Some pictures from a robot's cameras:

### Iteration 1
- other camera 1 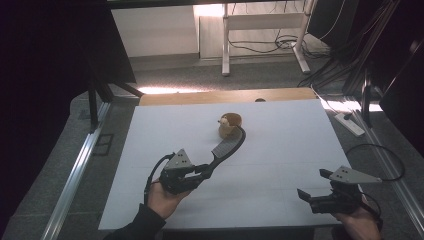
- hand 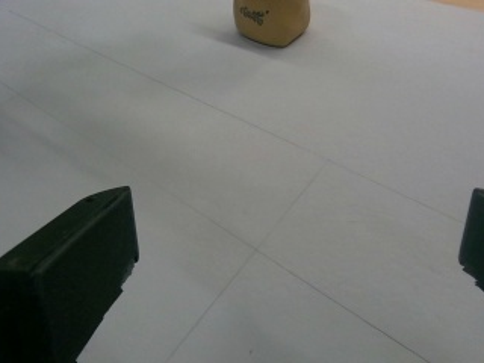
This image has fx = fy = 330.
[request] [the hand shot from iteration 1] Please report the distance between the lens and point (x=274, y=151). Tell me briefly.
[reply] About 26.4 cm.

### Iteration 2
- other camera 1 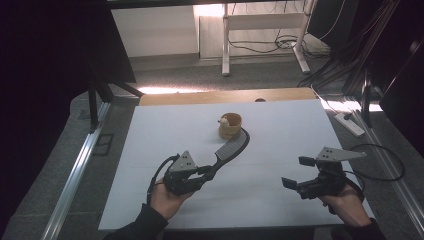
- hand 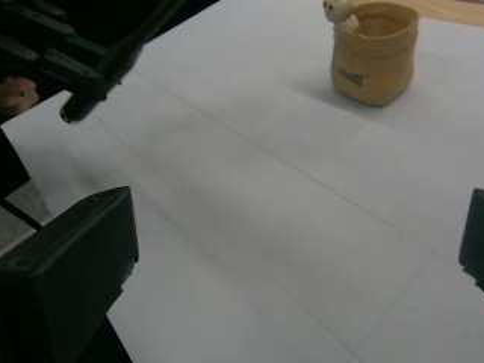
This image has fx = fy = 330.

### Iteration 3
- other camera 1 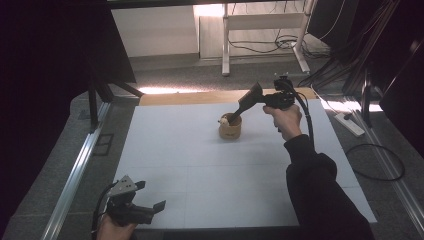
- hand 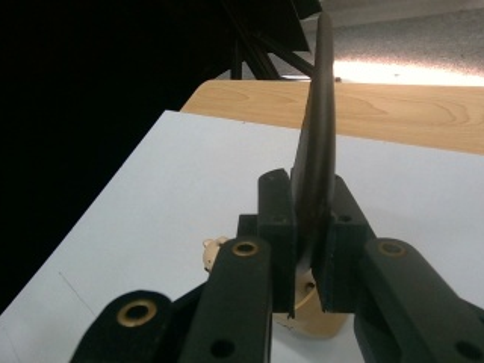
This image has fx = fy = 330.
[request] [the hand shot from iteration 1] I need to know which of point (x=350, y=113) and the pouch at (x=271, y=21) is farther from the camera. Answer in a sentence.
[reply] The pouch at (x=271, y=21) is the farther one.
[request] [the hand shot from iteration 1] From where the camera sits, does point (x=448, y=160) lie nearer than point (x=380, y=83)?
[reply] Yes.
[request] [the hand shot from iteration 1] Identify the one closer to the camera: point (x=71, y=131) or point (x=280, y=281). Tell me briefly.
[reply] Point (x=280, y=281), I think.
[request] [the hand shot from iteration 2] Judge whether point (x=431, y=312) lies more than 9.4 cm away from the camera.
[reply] Yes.
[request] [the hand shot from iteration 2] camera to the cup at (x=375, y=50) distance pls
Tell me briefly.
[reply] About 28.7 cm.
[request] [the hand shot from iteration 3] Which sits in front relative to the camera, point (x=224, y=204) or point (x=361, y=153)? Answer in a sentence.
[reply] Point (x=361, y=153) is closer to the camera.
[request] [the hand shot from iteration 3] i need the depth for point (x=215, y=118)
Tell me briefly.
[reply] Roughly 49.5 cm from the viewpoint.
